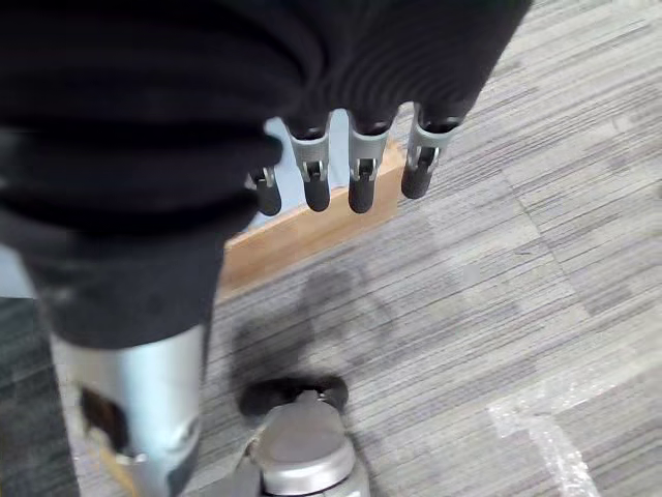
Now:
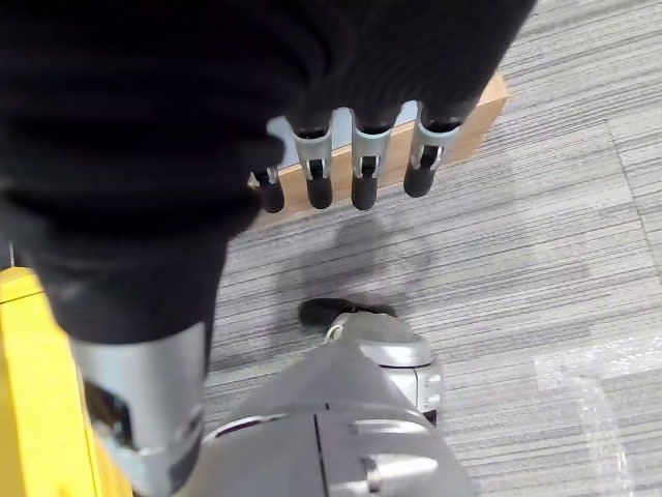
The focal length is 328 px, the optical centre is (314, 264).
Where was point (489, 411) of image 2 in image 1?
[459, 472]
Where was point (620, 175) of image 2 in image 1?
[523, 215]
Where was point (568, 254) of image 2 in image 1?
[496, 294]
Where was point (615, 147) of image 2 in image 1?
[514, 192]
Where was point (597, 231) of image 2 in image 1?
[516, 268]
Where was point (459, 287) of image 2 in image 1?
[404, 342]
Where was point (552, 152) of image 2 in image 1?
[461, 203]
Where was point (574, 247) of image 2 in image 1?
[500, 287]
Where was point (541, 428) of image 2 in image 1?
[513, 479]
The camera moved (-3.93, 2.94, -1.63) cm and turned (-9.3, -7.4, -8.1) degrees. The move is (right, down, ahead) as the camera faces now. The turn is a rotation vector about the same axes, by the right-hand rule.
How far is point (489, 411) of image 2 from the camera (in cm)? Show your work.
Match in image 1: (459, 472)
Lens distortion: small
With the camera's turn undone = (459, 472) rotated by (9.3, 7.4, 8.1) degrees = (470, 433)
Shift in y = 433 - 411 = 22 px
Pixels from centre = 433 - 264 = 169 px
Depth = (focal length · move down - pixels from centre · move ahead) / shift = (328 · 2.94 - 169 · (-1.63)) / 22 = (964.32 - (-275.47)) / 22 = 1239.79 / 22 = 56.4 cm
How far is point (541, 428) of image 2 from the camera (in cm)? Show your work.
Match in image 1: (513, 479)
Lens distortion: small
With the camera's turn undone = (513, 479) rotated by (9.3, 7.4, 8.1) degrees = (523, 451)
Shift in y = 451 - 428 = 23 px
Pixels from centre = 451 - 264 = 187 px
Depth = (focal length · move down - pixels from centre · move ahead) / shift = (328 · 2.94 - 187 · (-1.63)) / 23 = (964.32 - (-304.81)) / 23 = 1269.13 / 23 = 55.2 cm
